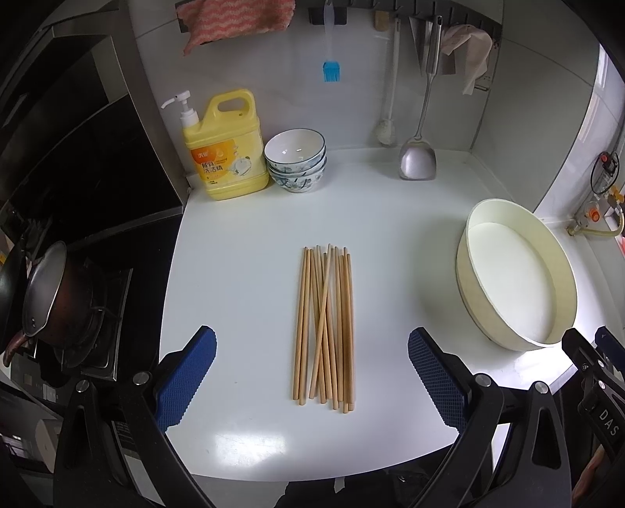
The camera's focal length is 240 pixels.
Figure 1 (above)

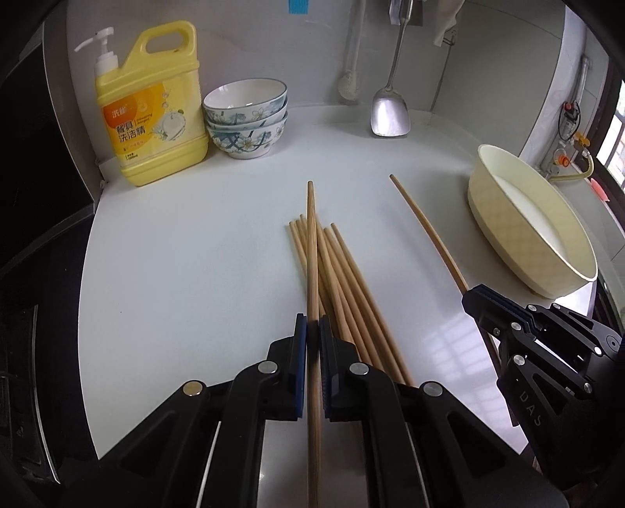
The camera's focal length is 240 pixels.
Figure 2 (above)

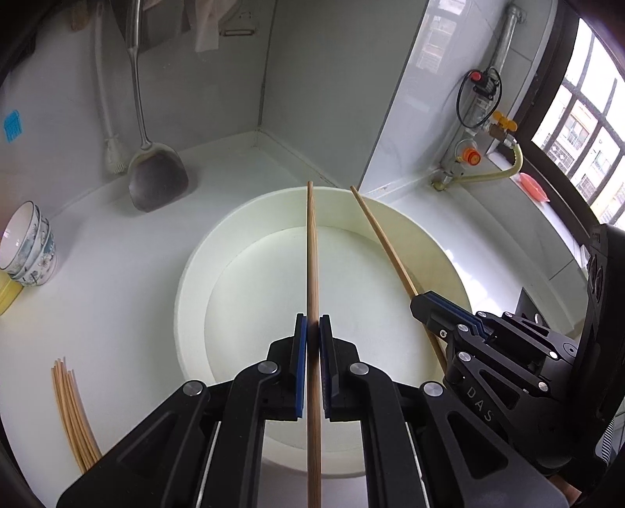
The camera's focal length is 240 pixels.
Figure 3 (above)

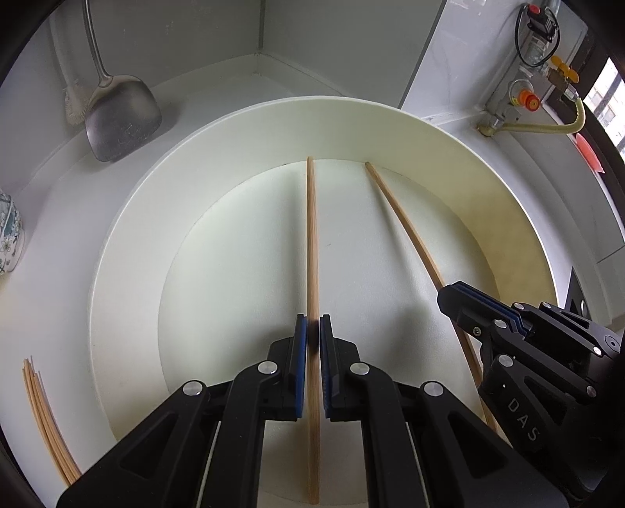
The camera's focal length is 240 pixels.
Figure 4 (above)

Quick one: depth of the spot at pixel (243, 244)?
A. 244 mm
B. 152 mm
B.
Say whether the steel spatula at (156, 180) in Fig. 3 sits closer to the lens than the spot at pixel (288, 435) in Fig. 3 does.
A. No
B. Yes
A.
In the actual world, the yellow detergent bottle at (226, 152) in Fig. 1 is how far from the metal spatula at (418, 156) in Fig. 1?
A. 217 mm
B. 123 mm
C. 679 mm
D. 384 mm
D.
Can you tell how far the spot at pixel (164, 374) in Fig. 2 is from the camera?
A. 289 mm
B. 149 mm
B.
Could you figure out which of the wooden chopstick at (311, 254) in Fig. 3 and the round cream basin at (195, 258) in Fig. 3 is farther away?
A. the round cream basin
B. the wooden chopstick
A.
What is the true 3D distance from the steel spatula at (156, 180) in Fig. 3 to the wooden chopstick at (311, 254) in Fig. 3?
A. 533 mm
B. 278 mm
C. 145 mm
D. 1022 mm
B.
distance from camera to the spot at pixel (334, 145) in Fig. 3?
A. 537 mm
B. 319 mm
B.
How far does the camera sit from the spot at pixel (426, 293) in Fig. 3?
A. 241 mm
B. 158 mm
B.
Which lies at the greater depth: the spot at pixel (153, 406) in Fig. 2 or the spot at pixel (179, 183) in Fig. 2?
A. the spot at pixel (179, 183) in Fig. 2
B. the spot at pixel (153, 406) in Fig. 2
A.
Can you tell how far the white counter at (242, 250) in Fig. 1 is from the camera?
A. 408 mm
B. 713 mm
A.
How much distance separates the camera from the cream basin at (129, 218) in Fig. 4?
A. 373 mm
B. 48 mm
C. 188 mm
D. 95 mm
D.
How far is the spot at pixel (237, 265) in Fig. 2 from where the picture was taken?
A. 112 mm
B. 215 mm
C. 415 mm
B.
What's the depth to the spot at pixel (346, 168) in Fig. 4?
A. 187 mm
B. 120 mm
A.
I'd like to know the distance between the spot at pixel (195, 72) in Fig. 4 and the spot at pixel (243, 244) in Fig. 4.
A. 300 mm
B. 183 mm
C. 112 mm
A.
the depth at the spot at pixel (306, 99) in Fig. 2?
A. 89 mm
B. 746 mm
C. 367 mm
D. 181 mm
C.
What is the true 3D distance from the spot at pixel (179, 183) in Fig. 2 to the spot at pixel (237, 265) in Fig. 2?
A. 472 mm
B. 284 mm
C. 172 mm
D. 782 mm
C.
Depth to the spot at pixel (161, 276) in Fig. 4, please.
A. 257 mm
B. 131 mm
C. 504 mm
B.
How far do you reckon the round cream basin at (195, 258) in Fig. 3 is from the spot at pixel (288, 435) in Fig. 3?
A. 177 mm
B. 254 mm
A.
